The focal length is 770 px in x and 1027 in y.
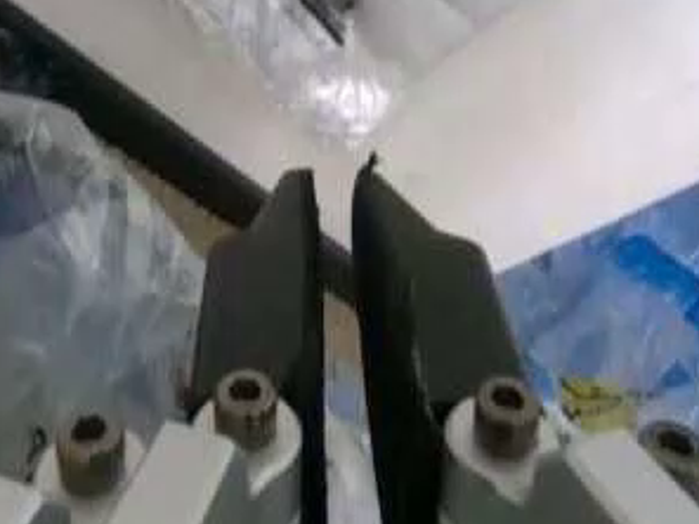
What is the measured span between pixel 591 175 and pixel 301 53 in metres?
0.353

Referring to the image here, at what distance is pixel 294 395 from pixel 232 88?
0.503m

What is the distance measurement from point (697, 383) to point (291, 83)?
0.623 metres

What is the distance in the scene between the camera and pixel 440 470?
0.094 m

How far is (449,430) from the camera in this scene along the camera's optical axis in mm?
92

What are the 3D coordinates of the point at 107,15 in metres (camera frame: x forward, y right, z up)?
(0.520, -0.170, 0.130)

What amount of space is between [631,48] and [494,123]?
0.358 feet

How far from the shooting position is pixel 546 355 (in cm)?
98.5

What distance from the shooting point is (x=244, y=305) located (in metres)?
0.106

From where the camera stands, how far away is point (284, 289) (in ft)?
0.354

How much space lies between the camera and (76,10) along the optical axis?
513 millimetres

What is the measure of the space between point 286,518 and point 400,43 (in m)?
0.380

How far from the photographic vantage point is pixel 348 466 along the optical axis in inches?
23.30

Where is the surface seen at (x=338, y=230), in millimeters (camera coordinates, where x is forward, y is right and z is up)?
(729, -11, 23)

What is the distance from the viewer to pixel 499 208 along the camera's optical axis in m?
0.727

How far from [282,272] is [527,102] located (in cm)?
53.0

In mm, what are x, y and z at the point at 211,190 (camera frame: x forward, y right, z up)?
(667, -122, 47)

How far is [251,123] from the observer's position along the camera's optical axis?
612mm
